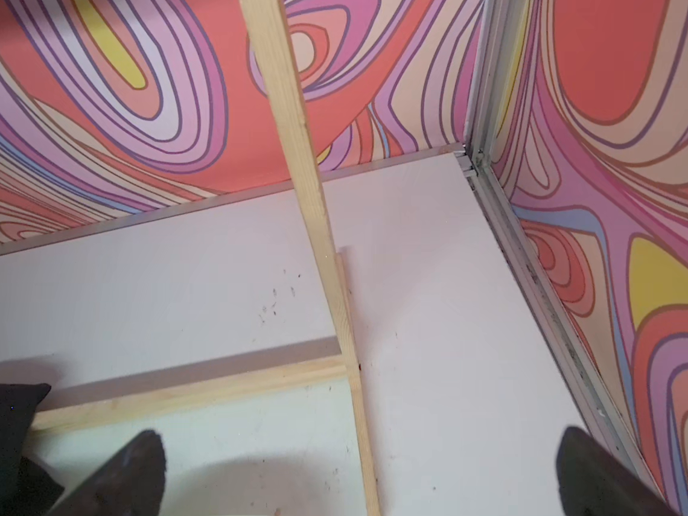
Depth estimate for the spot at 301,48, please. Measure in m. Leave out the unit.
0.493

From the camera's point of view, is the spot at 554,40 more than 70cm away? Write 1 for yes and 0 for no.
0

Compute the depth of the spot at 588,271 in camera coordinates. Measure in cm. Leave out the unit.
44.8

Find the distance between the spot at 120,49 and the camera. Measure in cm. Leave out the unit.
46.5

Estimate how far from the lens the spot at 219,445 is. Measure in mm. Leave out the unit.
453

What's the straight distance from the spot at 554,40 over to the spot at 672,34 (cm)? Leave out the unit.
15.9

